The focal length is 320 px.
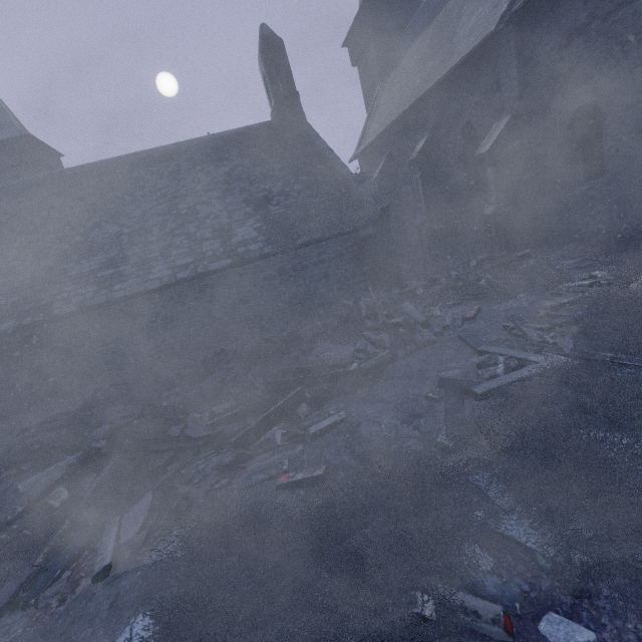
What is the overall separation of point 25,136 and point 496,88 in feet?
98.7

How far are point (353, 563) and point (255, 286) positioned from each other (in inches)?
390

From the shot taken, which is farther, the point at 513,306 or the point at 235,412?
the point at 513,306

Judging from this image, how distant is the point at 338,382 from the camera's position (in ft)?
20.2

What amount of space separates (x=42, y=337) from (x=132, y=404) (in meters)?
5.24

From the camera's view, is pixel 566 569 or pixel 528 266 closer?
pixel 566 569

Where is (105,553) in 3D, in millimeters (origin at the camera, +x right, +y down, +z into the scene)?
(-2470, 2666, 3686)

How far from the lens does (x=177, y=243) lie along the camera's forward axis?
38.5ft

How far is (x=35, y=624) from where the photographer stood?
3266 millimetres

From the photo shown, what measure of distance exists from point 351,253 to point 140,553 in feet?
34.1

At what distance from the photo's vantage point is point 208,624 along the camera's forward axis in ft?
8.34

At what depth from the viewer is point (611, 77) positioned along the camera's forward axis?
308 inches

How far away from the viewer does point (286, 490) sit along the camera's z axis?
4023mm

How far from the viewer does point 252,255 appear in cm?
1120

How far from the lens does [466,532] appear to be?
276 cm

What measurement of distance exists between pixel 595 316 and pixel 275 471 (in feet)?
18.8

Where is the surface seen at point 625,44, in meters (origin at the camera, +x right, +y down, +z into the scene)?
(7.00, -6.35, 7.38)

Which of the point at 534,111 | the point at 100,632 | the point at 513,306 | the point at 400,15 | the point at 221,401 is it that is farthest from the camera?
the point at 400,15

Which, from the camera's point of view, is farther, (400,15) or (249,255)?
(400,15)

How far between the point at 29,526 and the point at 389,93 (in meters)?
22.9

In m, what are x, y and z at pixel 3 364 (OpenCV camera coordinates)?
(-10.14, 1.39, 10.25)

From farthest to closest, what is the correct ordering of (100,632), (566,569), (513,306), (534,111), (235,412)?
(534,111) > (513,306) > (235,412) > (100,632) > (566,569)

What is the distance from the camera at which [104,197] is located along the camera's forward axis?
44.6 feet
